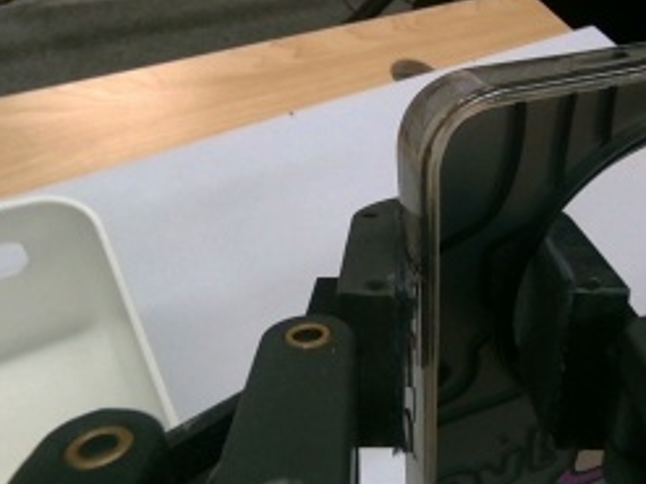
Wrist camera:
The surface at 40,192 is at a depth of 0.351 meters.
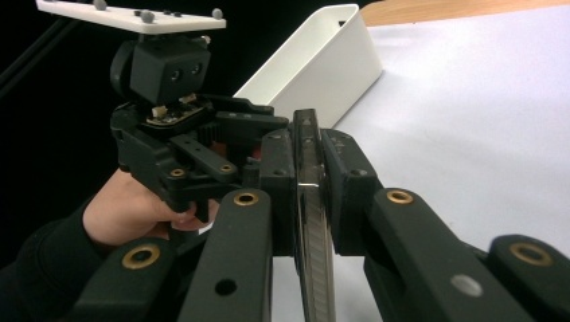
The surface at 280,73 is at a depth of 0.412 meters.
